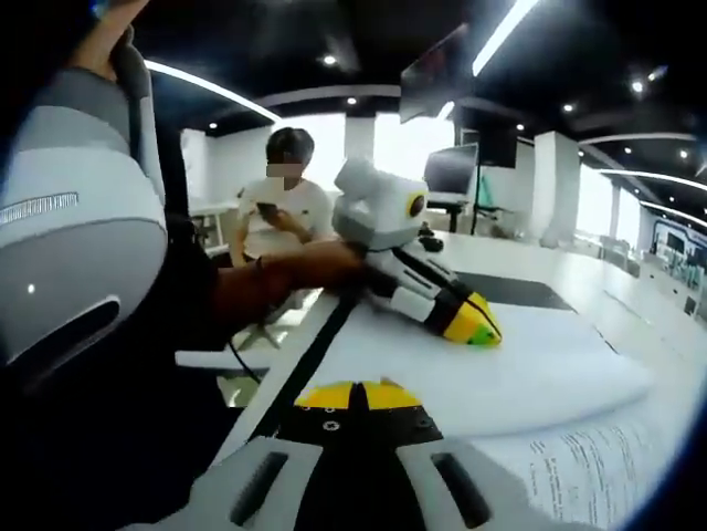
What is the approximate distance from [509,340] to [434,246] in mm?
319

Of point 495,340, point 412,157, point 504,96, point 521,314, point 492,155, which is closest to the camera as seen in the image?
point 495,340

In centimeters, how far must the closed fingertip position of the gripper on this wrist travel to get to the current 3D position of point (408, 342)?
5.6

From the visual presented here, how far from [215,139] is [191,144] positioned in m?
0.862

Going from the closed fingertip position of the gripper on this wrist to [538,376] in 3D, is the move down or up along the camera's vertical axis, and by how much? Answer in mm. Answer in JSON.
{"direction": "down", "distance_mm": 23}

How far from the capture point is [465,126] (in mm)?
3619

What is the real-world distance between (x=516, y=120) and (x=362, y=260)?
491.4cm

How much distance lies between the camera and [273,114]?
382.6cm

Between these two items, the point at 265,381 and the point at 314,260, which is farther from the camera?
the point at 314,260

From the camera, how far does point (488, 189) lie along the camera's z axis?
1676mm

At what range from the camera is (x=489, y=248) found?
582mm

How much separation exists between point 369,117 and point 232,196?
3496 millimetres

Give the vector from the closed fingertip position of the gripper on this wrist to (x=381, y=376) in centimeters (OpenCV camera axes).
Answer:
(0.4, 1.1, 1.0)

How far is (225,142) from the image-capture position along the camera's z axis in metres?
4.273

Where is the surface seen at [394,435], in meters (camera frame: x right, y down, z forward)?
(0.013, 0.058, 0.068)

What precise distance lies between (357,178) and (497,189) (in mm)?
4817

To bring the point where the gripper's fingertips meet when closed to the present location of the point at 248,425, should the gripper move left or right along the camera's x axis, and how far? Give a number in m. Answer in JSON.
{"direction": "left", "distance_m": 0.070}

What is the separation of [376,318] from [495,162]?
2.044 meters

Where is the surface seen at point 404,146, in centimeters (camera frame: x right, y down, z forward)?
(92.9, -244.3, 400.5)

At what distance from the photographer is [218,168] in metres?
4.514

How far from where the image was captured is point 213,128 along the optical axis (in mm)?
3906

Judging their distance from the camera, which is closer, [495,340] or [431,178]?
[495,340]

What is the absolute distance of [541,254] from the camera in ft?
1.914

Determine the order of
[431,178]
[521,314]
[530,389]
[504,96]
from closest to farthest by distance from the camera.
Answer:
[530,389] → [521,314] → [431,178] → [504,96]

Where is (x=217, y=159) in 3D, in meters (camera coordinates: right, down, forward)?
(-3.381, -2.727, 4.441)

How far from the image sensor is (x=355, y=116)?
3996mm

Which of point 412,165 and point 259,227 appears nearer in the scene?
point 259,227
